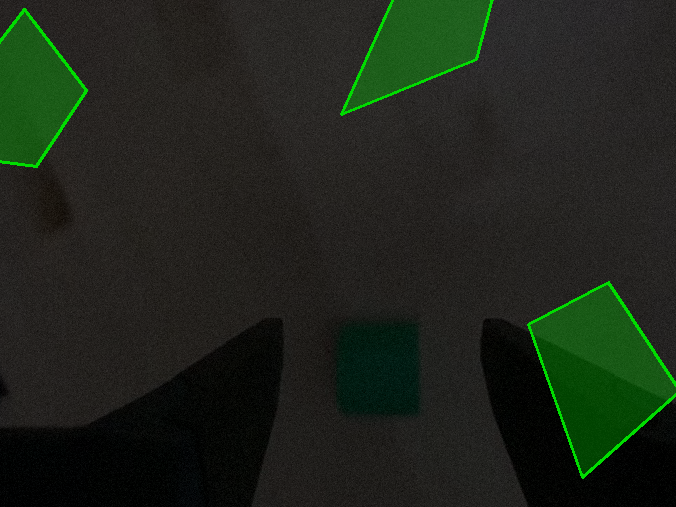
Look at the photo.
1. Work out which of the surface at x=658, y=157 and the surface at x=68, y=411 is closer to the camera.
the surface at x=658, y=157
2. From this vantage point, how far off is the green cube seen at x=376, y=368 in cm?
16.7 centimeters
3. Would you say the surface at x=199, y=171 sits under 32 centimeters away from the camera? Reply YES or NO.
YES
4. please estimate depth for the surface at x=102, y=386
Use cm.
21.1 centimeters
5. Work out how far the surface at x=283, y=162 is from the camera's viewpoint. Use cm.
17.7 centimeters
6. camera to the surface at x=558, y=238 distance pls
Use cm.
16.7 centimeters
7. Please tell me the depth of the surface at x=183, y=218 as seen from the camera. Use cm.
18.8 centimeters
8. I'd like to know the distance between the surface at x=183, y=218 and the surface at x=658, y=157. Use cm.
17.8 centimeters
